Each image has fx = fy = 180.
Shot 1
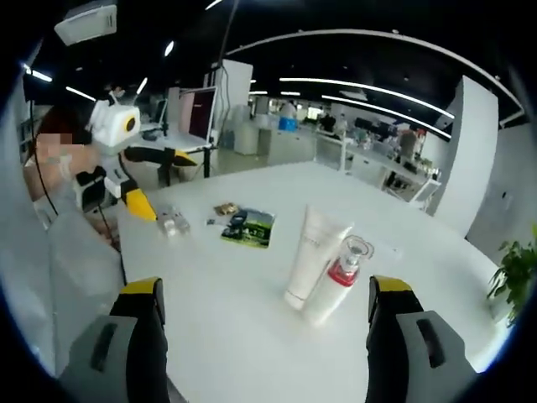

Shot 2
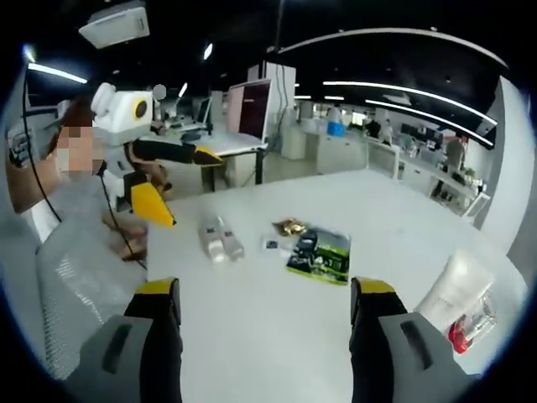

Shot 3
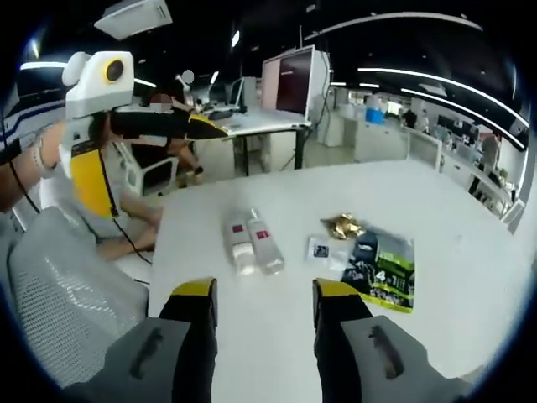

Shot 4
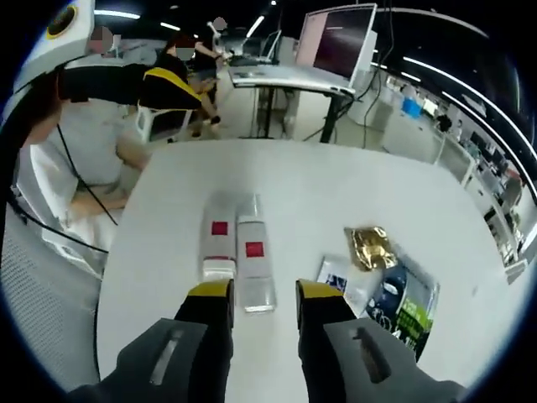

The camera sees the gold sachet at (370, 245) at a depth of 19 cm.
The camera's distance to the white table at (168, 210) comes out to 20 cm.
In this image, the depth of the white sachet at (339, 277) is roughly 16 cm.
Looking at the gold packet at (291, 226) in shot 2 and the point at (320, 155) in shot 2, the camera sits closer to the gold packet at (291, 226) in shot 2.
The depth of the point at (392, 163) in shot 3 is 63 cm.
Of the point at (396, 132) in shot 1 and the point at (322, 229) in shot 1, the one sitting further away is the point at (396, 132) in shot 1.
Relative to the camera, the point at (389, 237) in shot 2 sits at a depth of 38 cm.
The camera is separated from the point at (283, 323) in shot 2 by 21 cm.
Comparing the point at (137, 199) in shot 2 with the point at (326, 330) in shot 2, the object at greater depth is the point at (326, 330) in shot 2.
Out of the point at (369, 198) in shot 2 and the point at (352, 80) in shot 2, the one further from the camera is the point at (352, 80) in shot 2.
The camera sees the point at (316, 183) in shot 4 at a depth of 27 cm.
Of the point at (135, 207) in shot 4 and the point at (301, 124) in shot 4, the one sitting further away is the point at (301, 124) in shot 4.
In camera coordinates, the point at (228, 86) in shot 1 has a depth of 381 cm.
